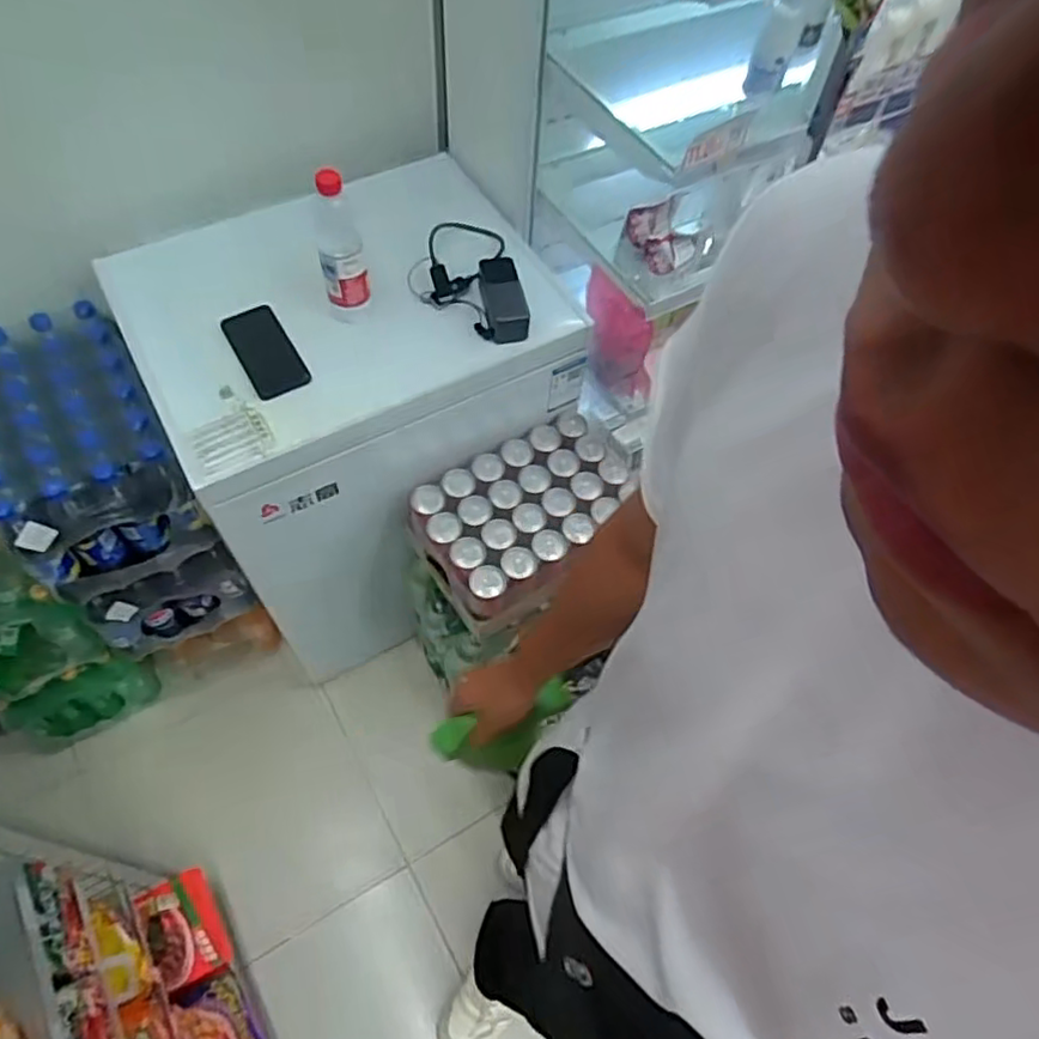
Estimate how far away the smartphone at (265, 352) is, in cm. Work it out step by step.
Edge pixels: (243, 311), (288, 392)
Physical size across the line of sight ≈ 13.8 cm
Apparent size = √((288 - 243)² + (392 - 311)²) = 93 px
Focal length ≈ 730 px
Depth = focal length · physical size / apparent size = 730 · 13.8 / 93 = 108.3 cm
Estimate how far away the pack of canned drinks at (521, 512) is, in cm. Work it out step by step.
Edge pixels: (439, 587), (629, 458)
Physical size across the line of sight ≈ 38.3 cm
Apparent size = √((629 - 439)² + (587 - 458)²) = 230 px
Depth = focal length · physical size / apparent size = 730 · 38.3 / 230 = 121.6 cm
